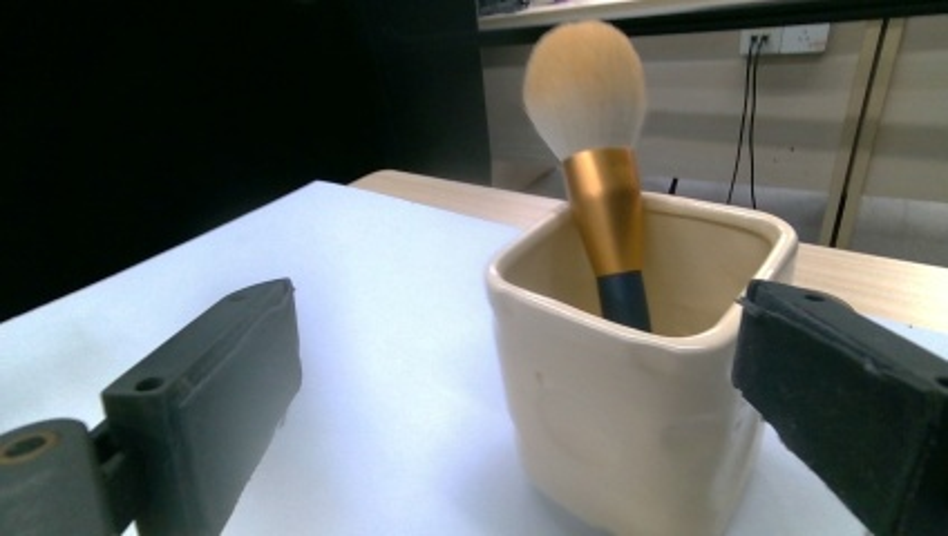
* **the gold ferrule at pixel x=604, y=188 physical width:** 1 inch.
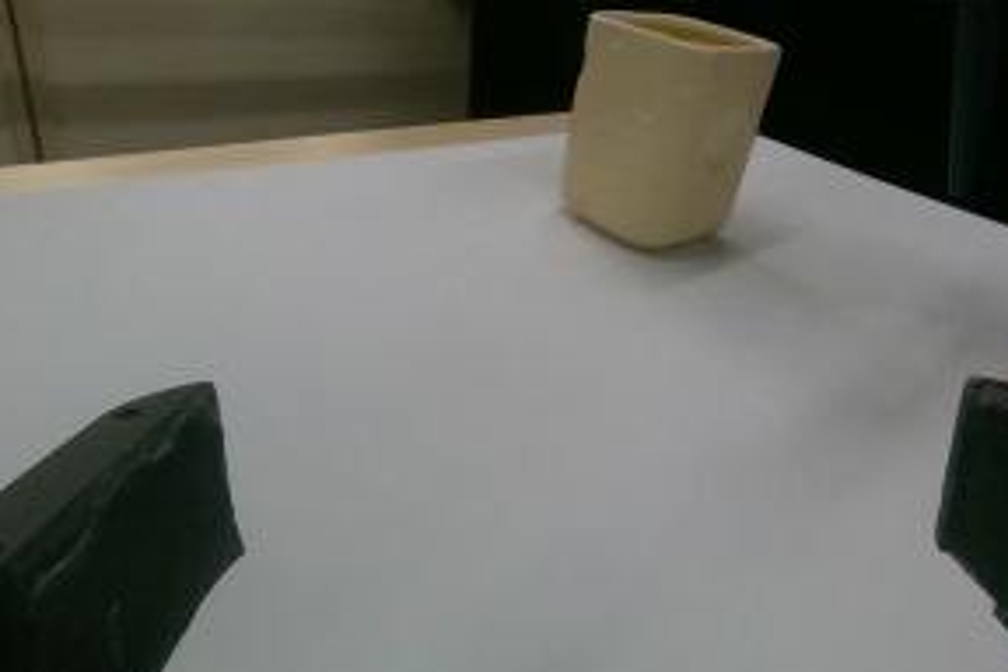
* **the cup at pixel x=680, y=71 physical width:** 4 inches.
